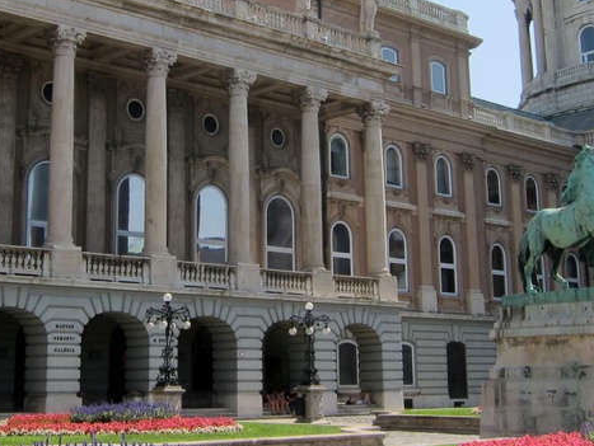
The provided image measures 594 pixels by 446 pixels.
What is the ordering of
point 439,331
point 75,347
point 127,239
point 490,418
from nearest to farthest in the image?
point 490,418 → point 75,347 → point 127,239 → point 439,331

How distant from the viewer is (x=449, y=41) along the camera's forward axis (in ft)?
201

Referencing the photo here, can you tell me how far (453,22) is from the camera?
6148 centimetres

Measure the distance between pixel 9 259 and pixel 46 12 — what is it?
29.3 ft

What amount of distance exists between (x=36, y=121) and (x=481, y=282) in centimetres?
2855

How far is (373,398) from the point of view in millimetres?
46668

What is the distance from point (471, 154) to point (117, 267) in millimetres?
28438

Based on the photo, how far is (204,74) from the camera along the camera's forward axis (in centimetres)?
4499

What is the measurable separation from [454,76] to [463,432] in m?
32.2

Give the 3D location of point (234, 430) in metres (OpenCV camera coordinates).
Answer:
(-1.75, 5.72, 30.49)

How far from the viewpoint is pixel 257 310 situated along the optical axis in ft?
138

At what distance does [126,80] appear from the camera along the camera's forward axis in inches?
1743

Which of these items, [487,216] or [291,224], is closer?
[291,224]

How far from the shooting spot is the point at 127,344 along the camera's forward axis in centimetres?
3883

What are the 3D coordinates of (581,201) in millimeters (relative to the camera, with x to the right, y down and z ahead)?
(7308, -591, 28502)

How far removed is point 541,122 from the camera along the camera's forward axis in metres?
68.8

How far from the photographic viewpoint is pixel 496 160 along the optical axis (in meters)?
63.4

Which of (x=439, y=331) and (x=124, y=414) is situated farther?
(x=439, y=331)

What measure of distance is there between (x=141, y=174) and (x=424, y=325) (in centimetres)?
1854

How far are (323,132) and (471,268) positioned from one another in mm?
12776

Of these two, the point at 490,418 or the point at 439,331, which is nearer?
the point at 490,418

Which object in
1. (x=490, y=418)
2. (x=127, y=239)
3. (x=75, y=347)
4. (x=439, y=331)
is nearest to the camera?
(x=490, y=418)

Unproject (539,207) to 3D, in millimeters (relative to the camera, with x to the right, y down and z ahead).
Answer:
(14337, -976, 65432)
